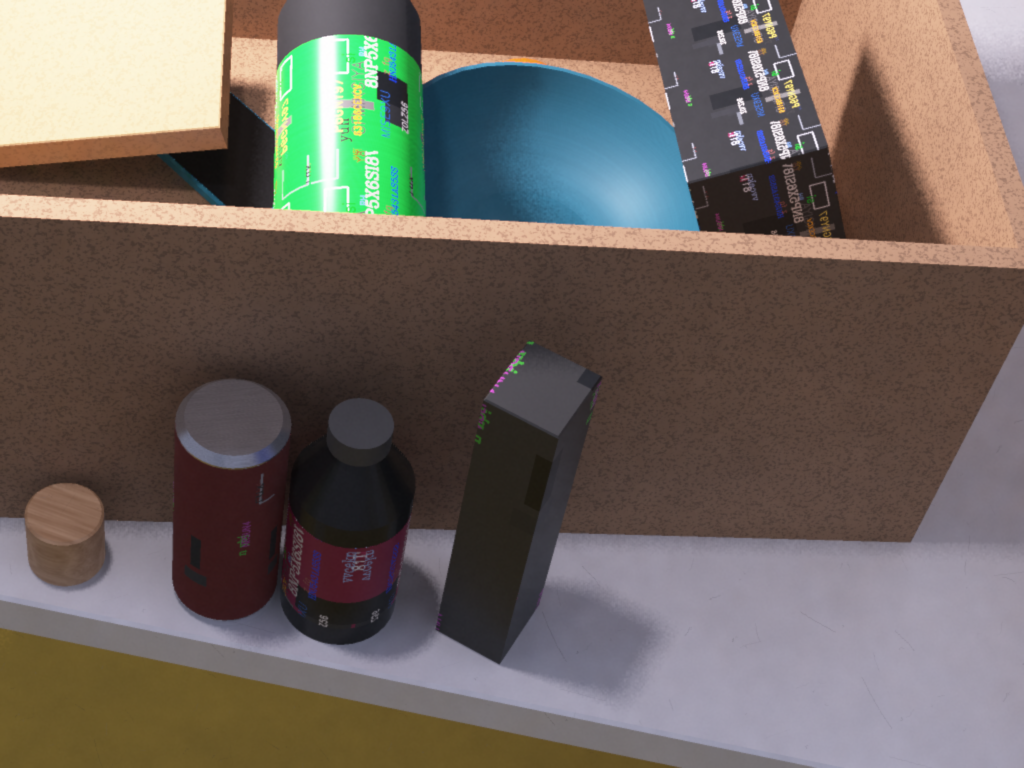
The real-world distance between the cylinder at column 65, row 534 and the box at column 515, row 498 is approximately 23cm.
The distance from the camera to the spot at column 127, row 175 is 116cm.
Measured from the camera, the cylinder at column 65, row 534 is 94cm away.
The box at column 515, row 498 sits 88cm from the camera.
